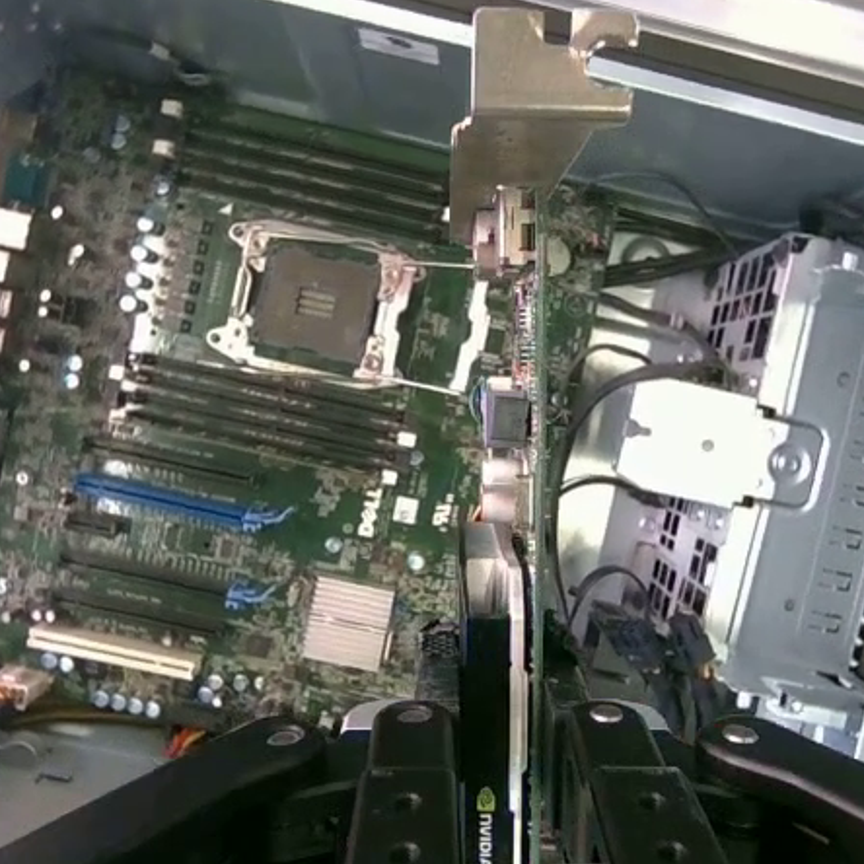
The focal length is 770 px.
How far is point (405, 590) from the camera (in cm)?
40.4
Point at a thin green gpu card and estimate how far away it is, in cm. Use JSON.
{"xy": [503, 536], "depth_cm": 15.4}
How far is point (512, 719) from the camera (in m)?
0.128
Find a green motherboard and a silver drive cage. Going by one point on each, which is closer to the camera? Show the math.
Green motherboard: at (292, 438), depth: about 39.8 cm
Silver drive cage: at (835, 477), depth: about 32.8 cm
Depths: 32.8 < 39.8
Closer to the camera: silver drive cage
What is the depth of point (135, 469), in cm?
39.6
